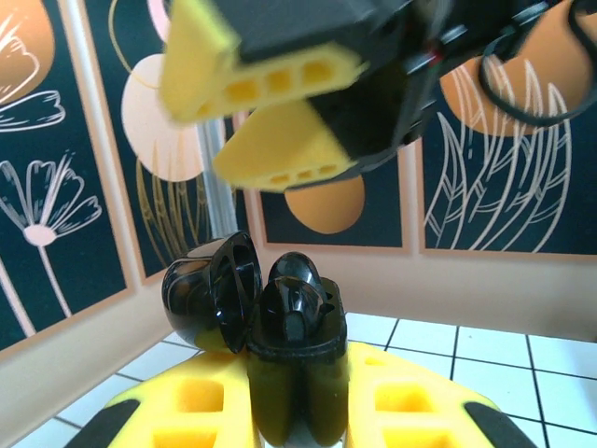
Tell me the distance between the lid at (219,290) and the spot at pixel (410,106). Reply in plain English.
The vector from the lid at (219,290) to the spot at pixel (410,106) has a length of 11.0 centimetres.
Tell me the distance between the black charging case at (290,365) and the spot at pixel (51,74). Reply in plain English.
The vector from the black charging case at (290,365) to the spot at pixel (51,74) has a length of 65.0 centimetres.
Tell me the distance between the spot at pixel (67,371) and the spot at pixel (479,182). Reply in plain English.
The vector from the spot at pixel (67,371) to the spot at pixel (479,182) has a length of 73.2 centimetres.
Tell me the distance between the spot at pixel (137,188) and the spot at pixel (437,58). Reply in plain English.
The vector from the spot at pixel (137,188) to the spot at pixel (437,58) has a length of 65.1 centimetres.
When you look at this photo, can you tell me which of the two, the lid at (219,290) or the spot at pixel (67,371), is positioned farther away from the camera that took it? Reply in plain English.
Given the lid at (219,290) and the spot at pixel (67,371), the farther one from the lens is the spot at pixel (67,371).
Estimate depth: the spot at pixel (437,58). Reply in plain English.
The image puts the spot at pixel (437,58) at a depth of 12.8 centimetres.
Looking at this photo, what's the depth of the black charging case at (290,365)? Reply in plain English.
The range from the camera to the black charging case at (290,365) is 6.5 centimetres.
